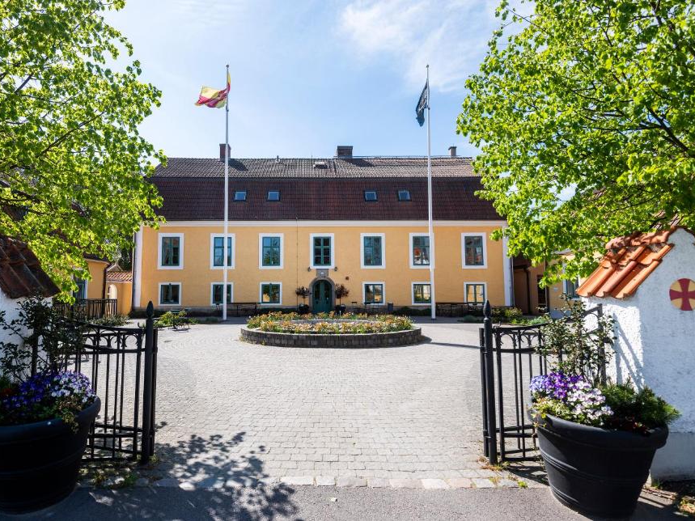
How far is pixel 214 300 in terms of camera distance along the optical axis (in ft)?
86.0

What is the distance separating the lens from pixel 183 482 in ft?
13.2

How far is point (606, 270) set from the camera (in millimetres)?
4734

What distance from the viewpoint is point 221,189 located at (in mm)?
27225

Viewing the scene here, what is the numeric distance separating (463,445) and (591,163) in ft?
12.0

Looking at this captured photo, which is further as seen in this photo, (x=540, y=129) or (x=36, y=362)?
(x=540, y=129)

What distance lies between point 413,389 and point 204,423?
3908mm

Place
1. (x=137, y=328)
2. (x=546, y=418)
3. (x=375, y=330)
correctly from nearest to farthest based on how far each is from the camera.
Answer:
1. (x=546, y=418)
2. (x=137, y=328)
3. (x=375, y=330)

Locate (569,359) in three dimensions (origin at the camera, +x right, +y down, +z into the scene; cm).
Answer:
(224, 100, 431)

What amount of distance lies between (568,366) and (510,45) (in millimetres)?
4484

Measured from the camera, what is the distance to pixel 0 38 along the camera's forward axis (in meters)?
4.73

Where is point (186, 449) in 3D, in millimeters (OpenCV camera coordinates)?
(-1955, 2284, 4846)

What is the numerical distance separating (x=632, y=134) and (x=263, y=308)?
23403mm

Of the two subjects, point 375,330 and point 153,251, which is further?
point 153,251

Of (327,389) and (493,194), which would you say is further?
(327,389)

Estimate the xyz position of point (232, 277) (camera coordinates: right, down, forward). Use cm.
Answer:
(-758, 114, 2645)

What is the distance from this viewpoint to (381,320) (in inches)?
609

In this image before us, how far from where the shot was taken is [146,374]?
443 centimetres

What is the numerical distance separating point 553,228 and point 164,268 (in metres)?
25.4

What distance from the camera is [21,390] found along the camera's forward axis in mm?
3506

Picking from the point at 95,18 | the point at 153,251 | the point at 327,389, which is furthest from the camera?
the point at 153,251

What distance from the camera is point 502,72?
5.95 m

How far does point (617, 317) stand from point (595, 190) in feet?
5.97
